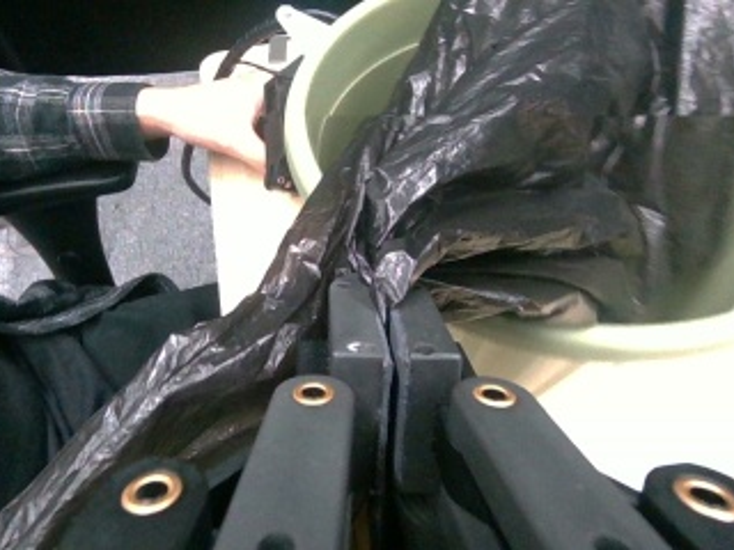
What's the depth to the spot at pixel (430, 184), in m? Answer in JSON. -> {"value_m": 0.103}
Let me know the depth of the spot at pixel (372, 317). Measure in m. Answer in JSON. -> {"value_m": 0.087}
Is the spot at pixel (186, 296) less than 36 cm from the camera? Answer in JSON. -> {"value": false}
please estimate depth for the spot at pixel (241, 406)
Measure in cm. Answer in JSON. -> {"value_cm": 9.7}
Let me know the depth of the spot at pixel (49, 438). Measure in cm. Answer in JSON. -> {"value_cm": 36.3}
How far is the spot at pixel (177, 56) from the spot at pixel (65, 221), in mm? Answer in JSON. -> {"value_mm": 895}
